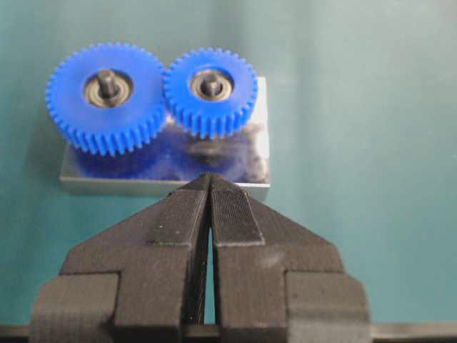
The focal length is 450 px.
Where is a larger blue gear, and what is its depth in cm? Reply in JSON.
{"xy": [111, 130], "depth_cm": 28.4}
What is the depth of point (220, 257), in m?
0.10
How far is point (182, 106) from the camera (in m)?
0.28
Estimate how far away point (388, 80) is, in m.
0.39
